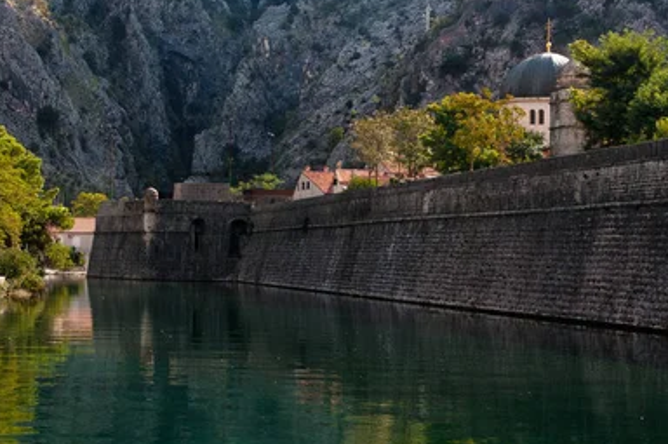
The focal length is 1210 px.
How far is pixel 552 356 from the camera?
32536mm

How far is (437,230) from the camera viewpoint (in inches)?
2301

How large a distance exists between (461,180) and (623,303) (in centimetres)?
1833

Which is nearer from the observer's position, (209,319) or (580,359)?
(580,359)

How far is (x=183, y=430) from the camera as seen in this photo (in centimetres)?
2155

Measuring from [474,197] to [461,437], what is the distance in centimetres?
3474

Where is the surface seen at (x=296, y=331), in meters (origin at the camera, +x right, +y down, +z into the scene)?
(-1.32, 3.87, 42.72)

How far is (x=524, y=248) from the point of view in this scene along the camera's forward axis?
48.3 meters

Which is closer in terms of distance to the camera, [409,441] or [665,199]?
[409,441]

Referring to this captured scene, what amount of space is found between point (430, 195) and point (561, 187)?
1405 centimetres

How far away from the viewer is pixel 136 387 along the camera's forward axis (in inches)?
1081

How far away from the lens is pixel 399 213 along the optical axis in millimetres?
64460

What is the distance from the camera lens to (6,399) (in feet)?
81.6

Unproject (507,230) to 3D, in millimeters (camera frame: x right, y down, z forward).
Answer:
(7248, 363, 50649)

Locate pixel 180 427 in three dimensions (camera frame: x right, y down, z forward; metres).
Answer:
(-2.79, 3.72, 21.92)

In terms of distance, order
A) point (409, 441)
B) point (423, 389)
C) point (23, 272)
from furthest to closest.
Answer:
point (23, 272)
point (423, 389)
point (409, 441)

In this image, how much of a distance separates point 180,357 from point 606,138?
44.5 meters

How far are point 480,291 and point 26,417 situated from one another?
30574 millimetres

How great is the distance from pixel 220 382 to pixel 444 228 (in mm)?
30309

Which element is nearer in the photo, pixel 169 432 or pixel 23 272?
pixel 169 432

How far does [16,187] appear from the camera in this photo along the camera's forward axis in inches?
2955

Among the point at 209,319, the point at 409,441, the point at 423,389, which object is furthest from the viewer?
the point at 209,319

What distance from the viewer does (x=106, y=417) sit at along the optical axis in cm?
2299
